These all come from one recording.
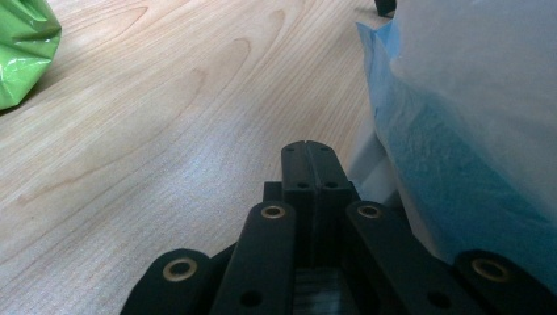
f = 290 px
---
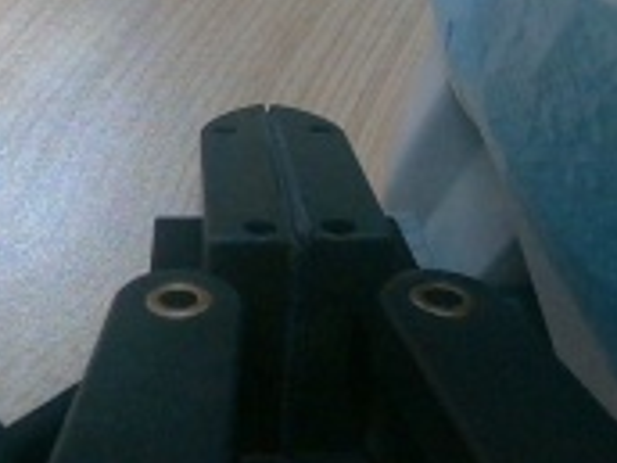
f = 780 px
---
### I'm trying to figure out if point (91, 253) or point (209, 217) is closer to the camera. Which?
point (209, 217)

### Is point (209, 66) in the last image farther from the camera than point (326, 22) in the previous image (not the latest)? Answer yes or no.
no

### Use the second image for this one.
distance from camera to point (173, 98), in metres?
0.136 meters

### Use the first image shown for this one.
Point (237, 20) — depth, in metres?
0.191 meters

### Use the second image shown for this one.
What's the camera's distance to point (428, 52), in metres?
0.160 meters

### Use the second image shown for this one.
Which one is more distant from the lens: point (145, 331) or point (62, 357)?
point (62, 357)

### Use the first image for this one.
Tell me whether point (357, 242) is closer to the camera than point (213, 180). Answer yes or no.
yes

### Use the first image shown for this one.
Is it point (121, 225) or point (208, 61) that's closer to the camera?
point (121, 225)

